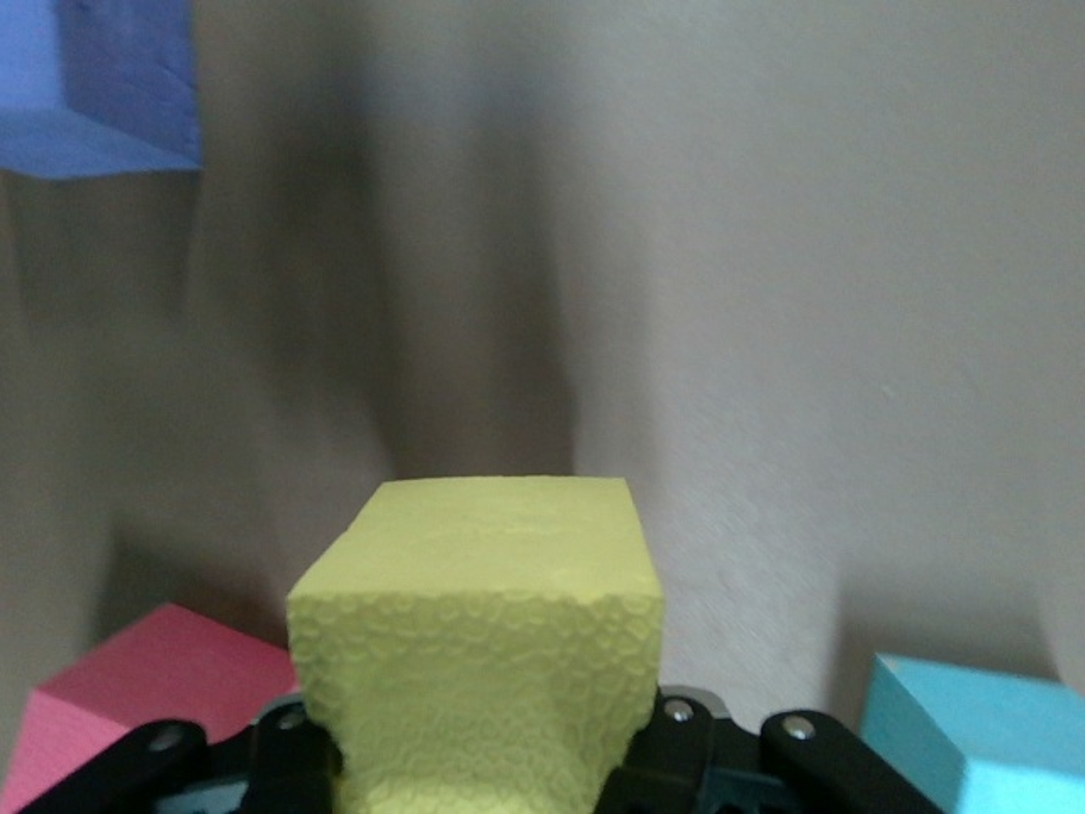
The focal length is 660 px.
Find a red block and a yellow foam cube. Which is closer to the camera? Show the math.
Red block: pixel (175, 665), depth ≈ 20.8 cm
Yellow foam cube: pixel (477, 626), depth ≈ 10.4 cm
Compare the depths: 10.4 < 20.8
Closer to the camera: yellow foam cube
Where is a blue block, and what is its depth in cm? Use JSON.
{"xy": [989, 741], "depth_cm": 17.2}
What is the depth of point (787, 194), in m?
0.205
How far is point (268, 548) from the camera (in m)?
0.231
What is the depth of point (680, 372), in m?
0.214
